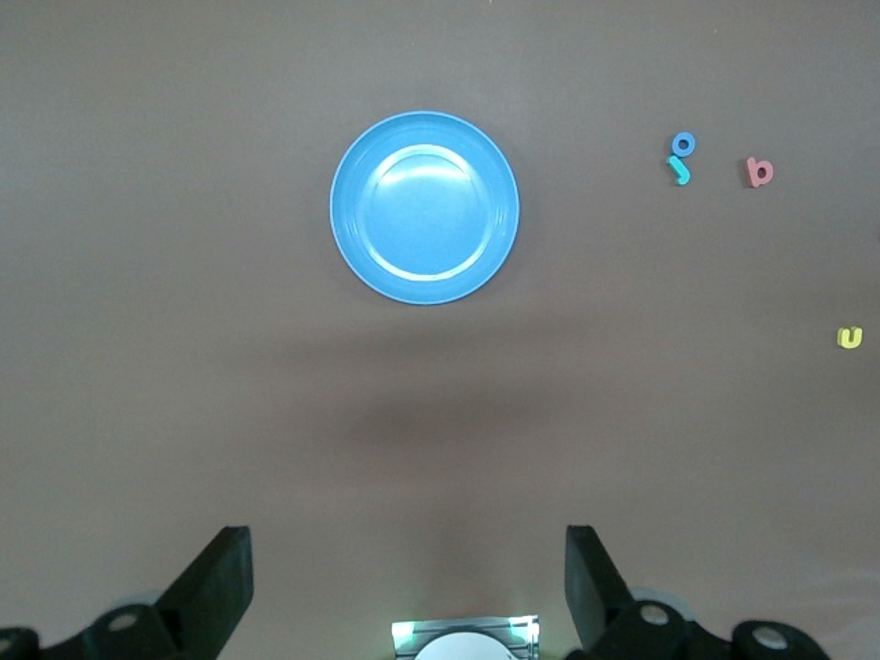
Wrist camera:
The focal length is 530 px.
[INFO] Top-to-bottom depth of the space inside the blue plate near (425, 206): 16 mm
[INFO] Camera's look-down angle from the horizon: 77 deg
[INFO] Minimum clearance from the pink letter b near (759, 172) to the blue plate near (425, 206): 250 mm
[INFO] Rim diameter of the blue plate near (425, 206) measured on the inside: 184 mm
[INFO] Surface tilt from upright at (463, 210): 88 deg
